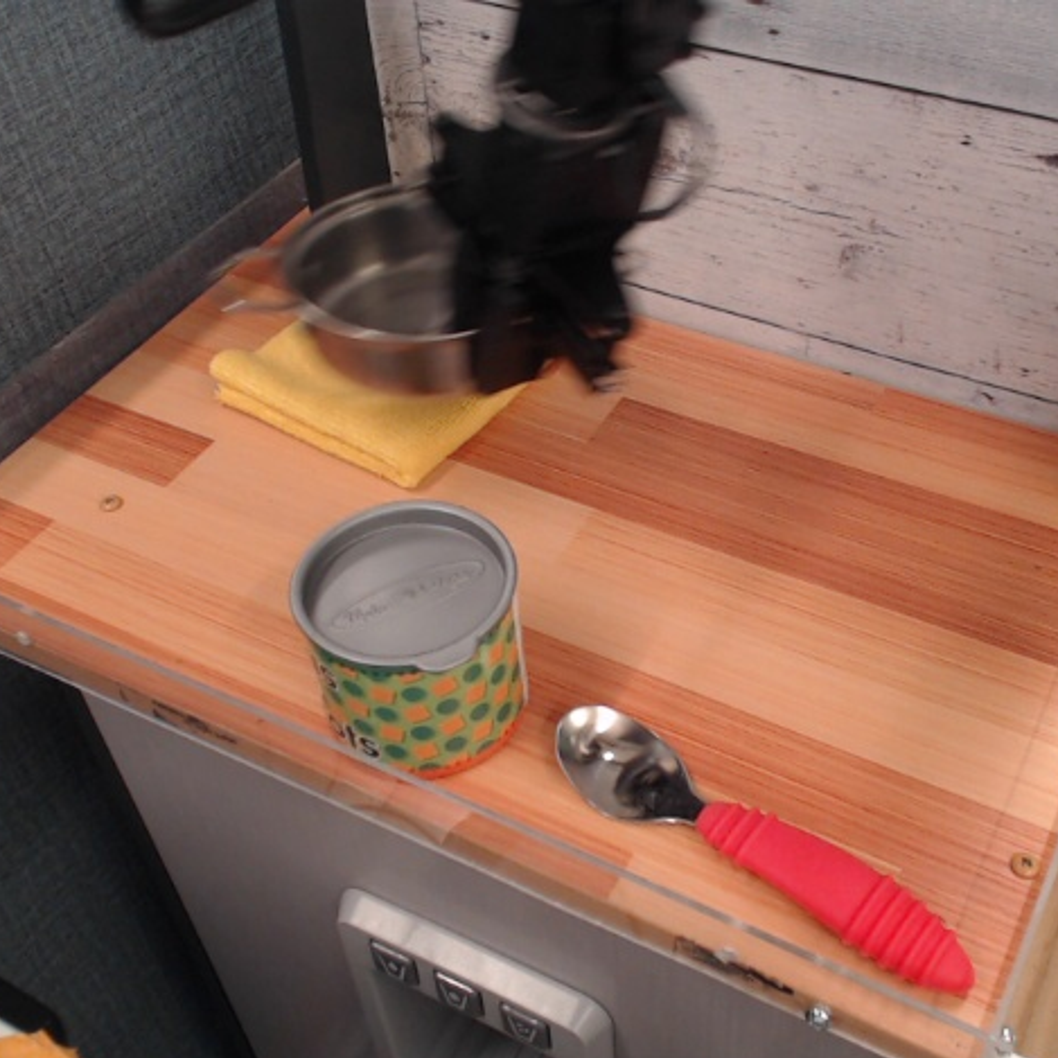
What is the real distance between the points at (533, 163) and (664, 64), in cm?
4.5
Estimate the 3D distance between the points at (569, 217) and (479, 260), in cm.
3.8
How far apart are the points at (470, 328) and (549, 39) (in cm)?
11.5
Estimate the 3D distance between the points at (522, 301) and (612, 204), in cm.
4.0
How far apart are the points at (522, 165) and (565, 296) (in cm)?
4.7
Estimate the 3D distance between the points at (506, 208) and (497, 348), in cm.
4.7
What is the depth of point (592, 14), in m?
0.35
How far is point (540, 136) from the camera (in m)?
0.37
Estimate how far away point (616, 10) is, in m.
0.35
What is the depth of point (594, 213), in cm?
41.3
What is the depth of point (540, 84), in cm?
37.3
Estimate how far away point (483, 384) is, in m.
0.45
